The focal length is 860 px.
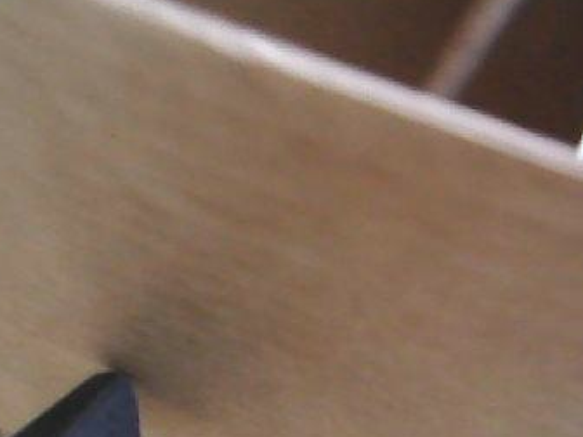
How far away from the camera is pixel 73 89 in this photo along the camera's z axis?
0.081 metres

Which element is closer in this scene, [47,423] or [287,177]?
[287,177]

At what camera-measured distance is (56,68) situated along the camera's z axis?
79 mm

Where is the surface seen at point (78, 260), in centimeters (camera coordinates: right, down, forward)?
(-2.5, 0.5, 10.5)

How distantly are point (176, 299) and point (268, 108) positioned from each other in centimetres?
3.7

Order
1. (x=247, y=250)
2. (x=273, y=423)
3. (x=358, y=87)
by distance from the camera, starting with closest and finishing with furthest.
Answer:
(x=358, y=87) → (x=247, y=250) → (x=273, y=423)

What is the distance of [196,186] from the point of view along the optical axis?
8.3 cm

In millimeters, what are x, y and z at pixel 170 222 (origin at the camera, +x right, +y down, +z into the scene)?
(-12, 0, 90)

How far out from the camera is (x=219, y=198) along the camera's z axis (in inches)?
3.26

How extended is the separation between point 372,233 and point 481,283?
0.035 ft

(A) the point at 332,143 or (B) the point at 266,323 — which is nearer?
(A) the point at 332,143

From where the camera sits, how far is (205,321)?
0.102 metres

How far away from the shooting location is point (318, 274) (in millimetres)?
85

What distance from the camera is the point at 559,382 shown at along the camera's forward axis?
81 mm

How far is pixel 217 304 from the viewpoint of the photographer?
9.7cm

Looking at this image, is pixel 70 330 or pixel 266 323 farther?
pixel 70 330

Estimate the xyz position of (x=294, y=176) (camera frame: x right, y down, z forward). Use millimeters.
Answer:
(0, -4, 75)

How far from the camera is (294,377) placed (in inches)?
4.01

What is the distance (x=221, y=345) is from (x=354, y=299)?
0.025m

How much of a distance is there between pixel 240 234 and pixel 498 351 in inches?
1.09

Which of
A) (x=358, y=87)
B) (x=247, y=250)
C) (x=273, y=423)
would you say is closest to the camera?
(x=358, y=87)

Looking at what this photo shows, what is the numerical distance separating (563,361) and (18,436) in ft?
0.202
